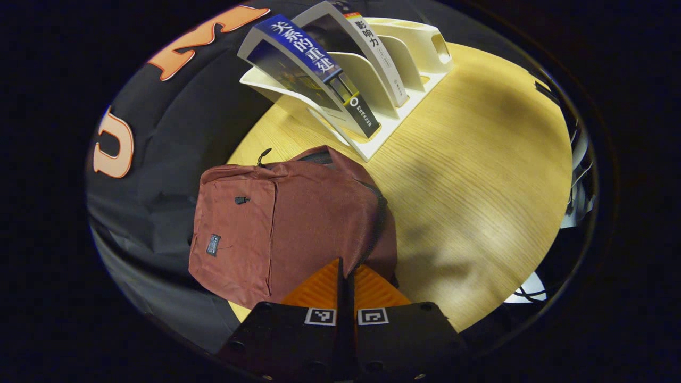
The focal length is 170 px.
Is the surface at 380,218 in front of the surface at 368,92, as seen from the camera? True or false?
true
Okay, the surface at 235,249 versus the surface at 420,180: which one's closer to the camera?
surface at 420,180
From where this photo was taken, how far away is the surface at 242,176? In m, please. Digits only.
0.279
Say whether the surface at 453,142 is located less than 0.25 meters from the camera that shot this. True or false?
true
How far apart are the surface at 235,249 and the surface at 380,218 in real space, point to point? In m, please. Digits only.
0.259
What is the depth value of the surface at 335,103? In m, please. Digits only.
0.177
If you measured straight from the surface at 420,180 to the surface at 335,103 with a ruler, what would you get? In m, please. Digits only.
0.148
